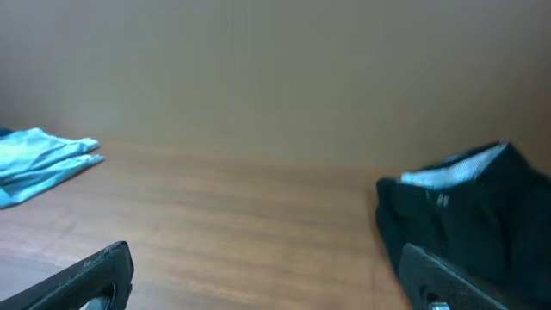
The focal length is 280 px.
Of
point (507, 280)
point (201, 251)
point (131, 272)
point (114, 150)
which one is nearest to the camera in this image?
point (131, 272)

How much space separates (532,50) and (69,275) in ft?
2.099

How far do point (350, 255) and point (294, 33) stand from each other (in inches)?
15.65

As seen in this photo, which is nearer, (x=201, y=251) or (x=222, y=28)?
(x=201, y=251)

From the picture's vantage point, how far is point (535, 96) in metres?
0.481

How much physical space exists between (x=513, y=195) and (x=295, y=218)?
0.978 ft

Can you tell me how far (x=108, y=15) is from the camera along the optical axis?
1.925 ft

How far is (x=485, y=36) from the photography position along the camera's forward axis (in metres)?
0.459

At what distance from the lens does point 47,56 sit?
0.669 meters

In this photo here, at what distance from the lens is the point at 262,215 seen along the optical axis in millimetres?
444

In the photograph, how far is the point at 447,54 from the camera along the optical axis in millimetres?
484

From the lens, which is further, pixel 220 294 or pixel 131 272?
pixel 220 294

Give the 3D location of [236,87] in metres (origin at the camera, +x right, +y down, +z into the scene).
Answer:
(-0.079, -0.142, 0.599)

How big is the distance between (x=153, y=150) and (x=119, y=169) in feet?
0.343

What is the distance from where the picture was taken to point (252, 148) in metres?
0.660

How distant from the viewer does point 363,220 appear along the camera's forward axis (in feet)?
1.410

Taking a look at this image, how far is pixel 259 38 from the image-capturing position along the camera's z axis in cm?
54.2

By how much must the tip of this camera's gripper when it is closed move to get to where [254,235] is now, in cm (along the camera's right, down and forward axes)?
(-2.7, 8.3, 30.7)

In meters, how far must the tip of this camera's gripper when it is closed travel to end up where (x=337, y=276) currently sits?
0.275

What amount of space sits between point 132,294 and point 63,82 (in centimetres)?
62.7

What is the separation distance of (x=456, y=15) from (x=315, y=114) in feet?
0.955

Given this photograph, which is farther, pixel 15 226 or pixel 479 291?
pixel 15 226

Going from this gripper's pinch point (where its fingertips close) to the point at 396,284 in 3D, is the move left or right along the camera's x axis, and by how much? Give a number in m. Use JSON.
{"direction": "right", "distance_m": 0.144}

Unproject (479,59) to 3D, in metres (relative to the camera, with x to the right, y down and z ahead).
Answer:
(0.356, -0.162, 0.476)

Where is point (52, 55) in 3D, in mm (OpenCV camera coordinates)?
(-529, -236, 664)

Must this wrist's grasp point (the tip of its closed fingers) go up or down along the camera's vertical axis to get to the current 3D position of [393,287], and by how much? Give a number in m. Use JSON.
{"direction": "down", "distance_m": 0.119}

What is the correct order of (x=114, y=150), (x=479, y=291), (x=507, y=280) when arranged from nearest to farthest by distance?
(x=479, y=291) < (x=507, y=280) < (x=114, y=150)
